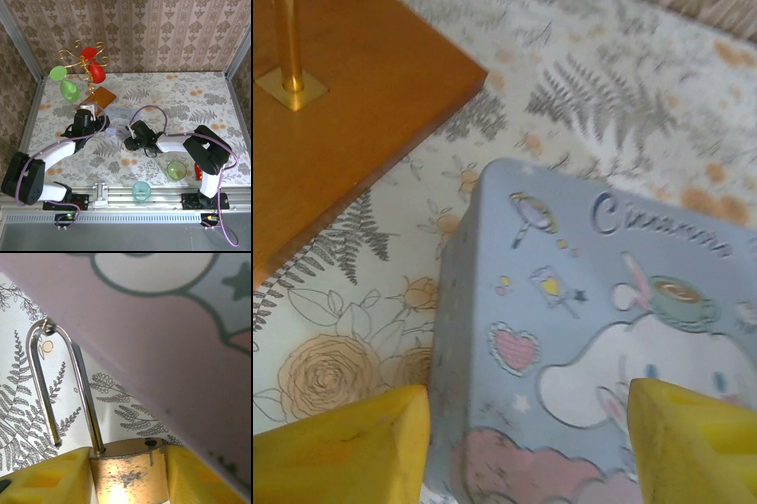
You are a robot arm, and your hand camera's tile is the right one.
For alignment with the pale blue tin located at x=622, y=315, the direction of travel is right.
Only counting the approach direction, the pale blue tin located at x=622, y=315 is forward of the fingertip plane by 6.4 centimeters.
